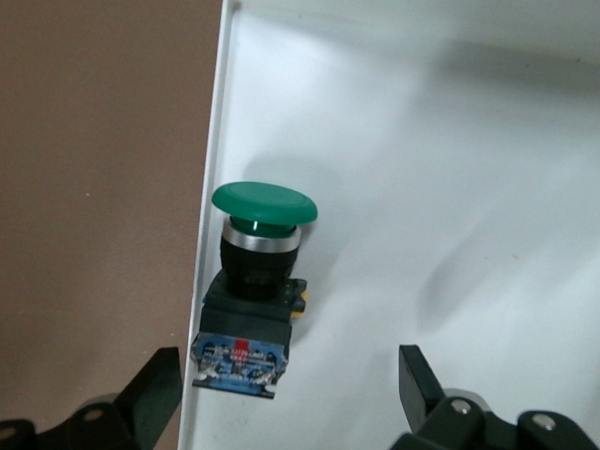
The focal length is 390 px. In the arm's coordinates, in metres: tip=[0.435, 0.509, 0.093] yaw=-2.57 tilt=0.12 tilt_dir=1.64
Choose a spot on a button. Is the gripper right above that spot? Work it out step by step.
Button: pixel (254, 278)
Where the gripper would land: (292, 337)
Error right in the image ≈ -0.018 m
Error up in the image ≈ 0.025 m
Image right, in the arm's axes = (cos(yaw), sin(yaw)) = (cos(-2.57), sin(-2.57)) = (-0.841, -0.541)
Image up, in the arm's axes = (-sin(yaw), cos(yaw)) = (0.541, -0.841)
Move = error right · image right + error up · image up = -0.018 · (-0.841, -0.541) + 0.025 · (0.541, -0.841) = (0.029, -0.011) m
New position = tip + move = (0.435, 0.509) + (0.029, -0.011) = (0.464, 0.498) m
Length of the move = √(0.029² + (-0.011)²) = 0.031 m
Lined up (within 0.02 m)? 0.031 ≥ 0.02, so no
